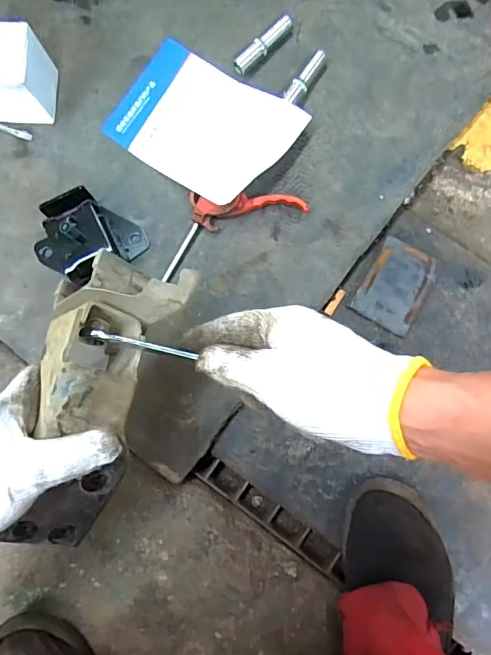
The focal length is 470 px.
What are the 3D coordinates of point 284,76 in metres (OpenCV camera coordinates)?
(0.045, -0.290, 0.538)

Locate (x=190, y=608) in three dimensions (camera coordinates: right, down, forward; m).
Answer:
(-0.060, 0.306, 0.506)

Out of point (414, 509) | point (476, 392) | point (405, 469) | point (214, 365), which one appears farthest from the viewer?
point (405, 469)

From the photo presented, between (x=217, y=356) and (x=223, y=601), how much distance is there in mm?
329

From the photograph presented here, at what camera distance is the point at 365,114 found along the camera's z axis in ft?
1.716

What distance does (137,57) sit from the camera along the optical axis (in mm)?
556

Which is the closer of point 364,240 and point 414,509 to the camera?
point 414,509

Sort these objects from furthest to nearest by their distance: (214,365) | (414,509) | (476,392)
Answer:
(414,509)
(214,365)
(476,392)

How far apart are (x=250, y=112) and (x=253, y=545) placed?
1.601 ft

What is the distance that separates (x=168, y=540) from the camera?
1.683 feet

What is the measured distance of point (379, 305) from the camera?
1.735 ft

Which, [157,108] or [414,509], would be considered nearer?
[414,509]

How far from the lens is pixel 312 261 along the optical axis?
1.721 feet

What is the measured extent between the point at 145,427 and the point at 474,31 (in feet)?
1.874

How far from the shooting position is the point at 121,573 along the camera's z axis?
1.680 feet

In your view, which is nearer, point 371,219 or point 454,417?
point 454,417

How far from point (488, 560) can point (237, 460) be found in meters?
0.288

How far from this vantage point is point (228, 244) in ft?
1.749

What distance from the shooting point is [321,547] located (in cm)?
54.2

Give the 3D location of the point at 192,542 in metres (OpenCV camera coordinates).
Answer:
(-0.058, 0.237, 0.511)

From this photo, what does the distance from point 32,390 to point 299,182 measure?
1.178 feet

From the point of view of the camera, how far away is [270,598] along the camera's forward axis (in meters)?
0.501

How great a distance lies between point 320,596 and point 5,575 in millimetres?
351
